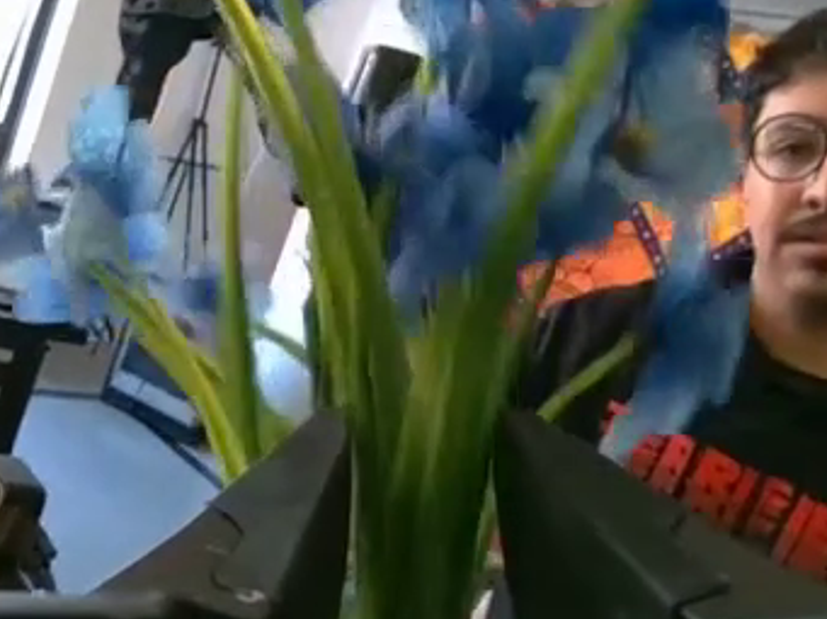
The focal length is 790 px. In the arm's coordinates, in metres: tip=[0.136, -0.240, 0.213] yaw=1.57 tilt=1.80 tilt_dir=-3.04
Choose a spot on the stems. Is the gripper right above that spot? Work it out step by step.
Stems: pixel (401, 455)
Where the gripper would land: (421, 453)
Error right in the image ≈ -0.003 m
Error up in the image ≈ -0.005 m
Image right, in the arm's axes = (cos(yaw), sin(yaw)) = (cos(1.57), sin(1.57)) = (0.001, 1.000)
Image up, in the arm's axes = (-sin(yaw), cos(yaw)) = (-1.000, 0.001)
Move = error right × image right + error up × image up = -0.003 × (0.001, 1.000) + (-0.005) × (-1.000, 0.001) = (0.005, -0.003) m
New position = tip + move = (0.136, -0.240) + (0.005, -0.003) = (0.141, -0.243) m
Length of the move = √(0.005² + (-0.003)²) = 0.006 m
Lined up (within 0.02 m)? 0.006 < 0.02, so yes
